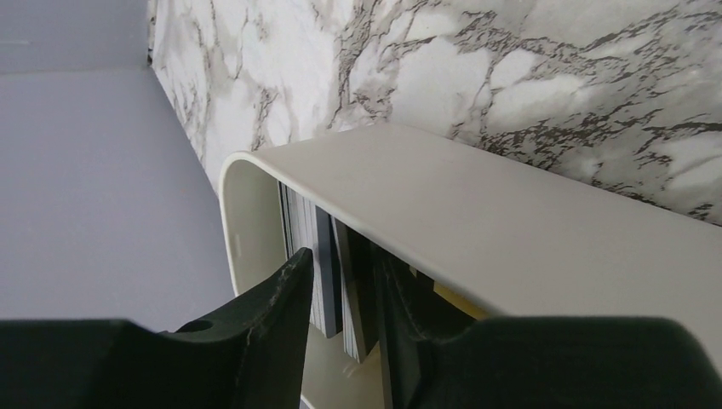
- Tell me if the surface at (130,54) is beyond 76 cm from the camera.
- No.
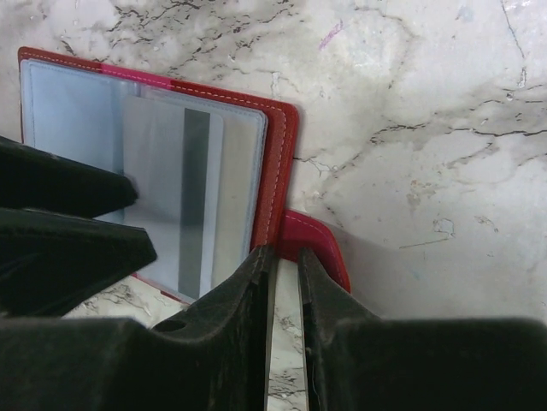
- Tell me if the surface at (232,277) is beyond 14 cm from the camera.
- No.
